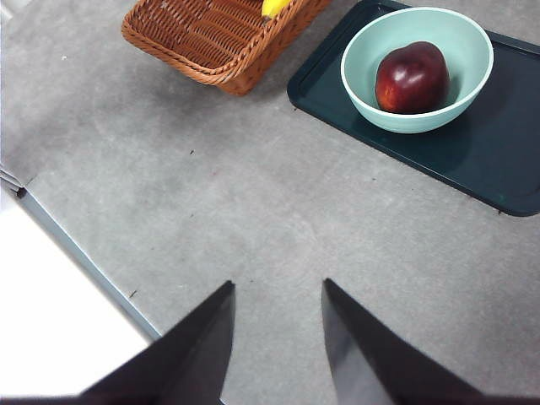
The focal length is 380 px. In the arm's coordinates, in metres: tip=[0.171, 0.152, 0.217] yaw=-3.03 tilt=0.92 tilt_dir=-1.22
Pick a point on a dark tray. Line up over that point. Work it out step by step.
Dark tray: pixel (498, 173)
Where the gripper would land: (354, 363)
Gap right in the picture: about 0.132 m
Gap up in the picture: about 0.141 m
Picture right, in the arm's axes = (cos(yaw), sin(yaw)) = (cos(-3.03), sin(-3.03)) = (-0.994, -0.111)
Picture up, in the arm's axes = (-sin(yaw), cos(yaw)) = (0.111, -0.994)
Move = gap right * picture right + gap up * picture up = 0.132 * (-0.994, -0.111) + 0.141 * (0.111, -0.994) = (-0.116, -0.155) m
Goal = tip + move = (0.171, 0.152) + (-0.116, -0.155) = (0.055, -0.003) m
Length of the move = sqrt((-0.116)^2 + (-0.155)^2) = 0.194 m
Lined up to begin with (within 0.02 m)? 0.194 >= 0.02, so no
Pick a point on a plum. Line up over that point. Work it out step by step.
Plum: pixel (413, 78)
Where the gripper would land: (354, 363)
Gap right in the picture: about 0.075 m
Gap up in the picture: about 0.207 m
Picture right, in the arm's axes = (cos(yaw), sin(yaw)) = (cos(-3.03), sin(-3.03)) = (-0.994, -0.111)
Picture up, in the arm's axes = (-sin(yaw), cos(yaw)) = (0.111, -0.994)
Move = gap right * picture right + gap up * picture up = 0.075 * (-0.994, -0.111) + 0.207 * (0.111, -0.994) = (-0.052, -0.214) m
Goal = tip + move = (0.171, 0.152) + (-0.052, -0.214) = (0.119, -0.062) m
Length of the move = sqrt((-0.052)^2 + (-0.214)^2) = 0.220 m
Lined up to begin with (within 0.02 m)? 0.220 >= 0.02, so no
